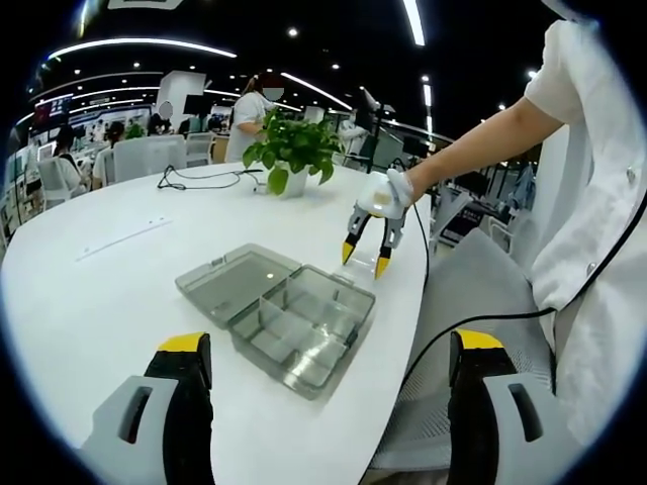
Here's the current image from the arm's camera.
Could you estimate how far the green plant at [294, 152] is from the camera (inches)? Number only.

25.0

Please report the distance between the lens and the point at [188, 141]. In inches, please. Number only.

83.2

Check if the point at [444, 366] is closer to camera than the point at [393, 198].

yes

Guess how far the point at [474, 221] is from the lens. In inches, please. Number only.

91.3

I'm trying to figure out if the point at [402, 261] or the point at [438, 298] is closer to the camera. Which?

point at [438, 298]

Tell me the distance between the green plant at [294, 152] and the point at [188, 141]. In inches, please. Number only.

97.4

Compute the depth of the point at [325, 185] in camera coordinates. In inches, please. Number only.

40.3

